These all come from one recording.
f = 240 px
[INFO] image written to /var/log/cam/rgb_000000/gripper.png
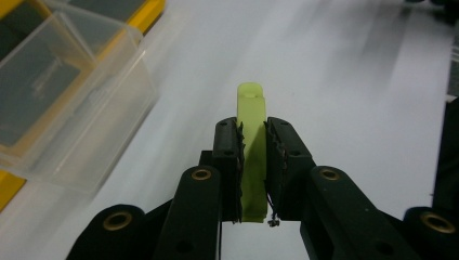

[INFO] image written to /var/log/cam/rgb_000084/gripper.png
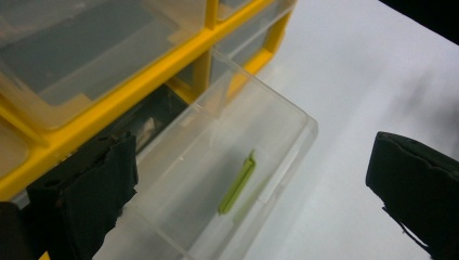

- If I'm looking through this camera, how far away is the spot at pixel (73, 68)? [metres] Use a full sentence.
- The camera sees the spot at pixel (73, 68) at a depth of 0.100 m.
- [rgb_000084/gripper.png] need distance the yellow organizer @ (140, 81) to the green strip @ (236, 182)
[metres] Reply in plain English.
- Straight-line distance, the yellow organizer @ (140, 81) to the green strip @ (236, 182): 0.114 m.
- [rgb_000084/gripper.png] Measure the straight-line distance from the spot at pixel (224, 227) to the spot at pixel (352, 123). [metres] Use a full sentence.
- The spot at pixel (352, 123) lies at a distance from the spot at pixel (224, 227) of about 0.207 m.
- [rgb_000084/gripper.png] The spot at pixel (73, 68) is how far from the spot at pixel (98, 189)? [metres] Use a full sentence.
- Measured in 3D, the distance from the spot at pixel (98, 189) to the spot at pixel (73, 68) is 0.063 m.
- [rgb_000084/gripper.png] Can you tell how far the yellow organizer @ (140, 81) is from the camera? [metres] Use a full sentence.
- The range from the camera to the yellow organizer @ (140, 81) is 0.135 m.
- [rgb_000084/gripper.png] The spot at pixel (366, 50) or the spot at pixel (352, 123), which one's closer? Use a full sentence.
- For the spot at pixel (352, 123) versus the spot at pixel (366, 50), closer to the camera is the spot at pixel (352, 123).
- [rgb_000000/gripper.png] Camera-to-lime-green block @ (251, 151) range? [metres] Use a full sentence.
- The image puts the lime-green block @ (251, 151) at a depth of 0.089 m.
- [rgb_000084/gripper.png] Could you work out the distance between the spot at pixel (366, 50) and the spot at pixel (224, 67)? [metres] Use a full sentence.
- In the real scene, the spot at pixel (366, 50) and the spot at pixel (224, 67) are separated by 0.302 m, point to point.
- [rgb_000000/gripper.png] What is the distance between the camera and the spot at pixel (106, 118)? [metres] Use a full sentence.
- The range from the camera to the spot at pixel (106, 118) is 0.179 m.
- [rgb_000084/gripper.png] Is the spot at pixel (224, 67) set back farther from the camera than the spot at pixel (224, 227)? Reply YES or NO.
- NO
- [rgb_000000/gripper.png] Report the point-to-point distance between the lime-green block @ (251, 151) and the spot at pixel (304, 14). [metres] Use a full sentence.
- The Euclidean distance from the lime-green block @ (251, 151) to the spot at pixel (304, 14) measures 0.293 m.
